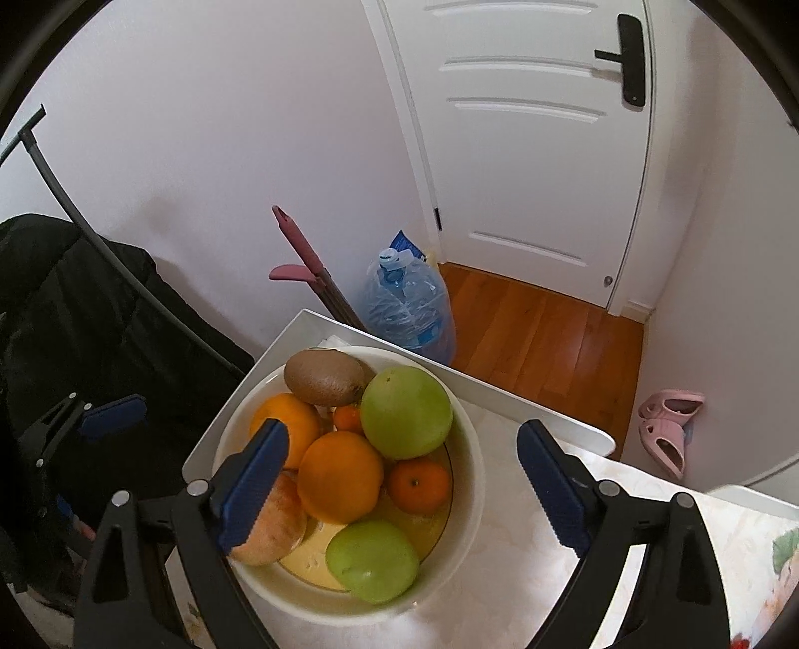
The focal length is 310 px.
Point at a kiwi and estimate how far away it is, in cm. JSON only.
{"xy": [327, 376], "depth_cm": 18.7}
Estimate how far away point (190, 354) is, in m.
0.429
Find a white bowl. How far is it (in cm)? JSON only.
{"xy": [469, 479], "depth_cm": 16.2}
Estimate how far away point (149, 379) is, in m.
0.354
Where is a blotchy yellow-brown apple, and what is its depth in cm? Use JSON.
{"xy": [273, 524], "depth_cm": 13.9}
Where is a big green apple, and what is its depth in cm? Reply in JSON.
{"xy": [407, 412], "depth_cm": 15.8}
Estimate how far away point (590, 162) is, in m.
0.653
